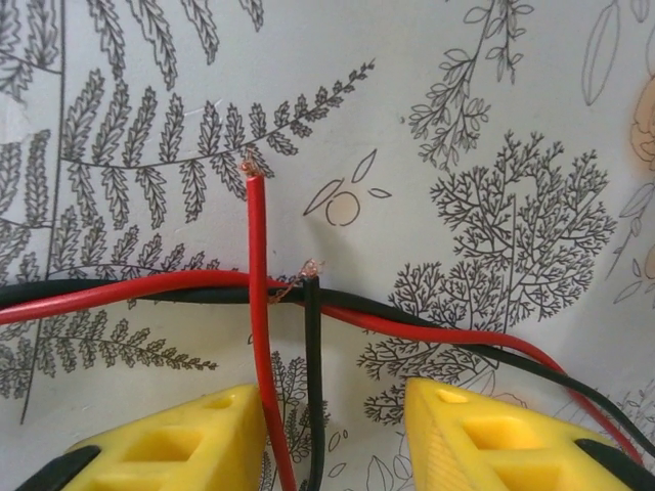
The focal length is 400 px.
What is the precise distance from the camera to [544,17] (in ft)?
0.27

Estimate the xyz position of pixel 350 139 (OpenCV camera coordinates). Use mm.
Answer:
(4, -21, 78)

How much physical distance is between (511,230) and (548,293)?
2.5 cm

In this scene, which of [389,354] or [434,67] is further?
[389,354]

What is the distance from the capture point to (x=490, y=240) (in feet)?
0.32

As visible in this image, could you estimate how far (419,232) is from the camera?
90 millimetres

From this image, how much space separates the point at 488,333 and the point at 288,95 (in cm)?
7.7

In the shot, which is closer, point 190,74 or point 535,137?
point 190,74

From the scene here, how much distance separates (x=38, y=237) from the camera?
6.7cm

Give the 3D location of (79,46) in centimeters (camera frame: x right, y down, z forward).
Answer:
(-3.8, -3.0, 6.0)

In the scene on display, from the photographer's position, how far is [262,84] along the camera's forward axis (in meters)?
0.07

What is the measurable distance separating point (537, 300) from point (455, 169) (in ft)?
0.16

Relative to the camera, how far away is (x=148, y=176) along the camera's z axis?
0.228ft

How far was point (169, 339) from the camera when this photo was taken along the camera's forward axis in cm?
8.0

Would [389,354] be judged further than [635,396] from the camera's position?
No

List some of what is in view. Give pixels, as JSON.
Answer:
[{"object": "black cable", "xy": [312, 399]}, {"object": "red cable", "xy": [256, 307]}]

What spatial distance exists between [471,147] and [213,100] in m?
0.05

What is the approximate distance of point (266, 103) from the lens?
0.07m
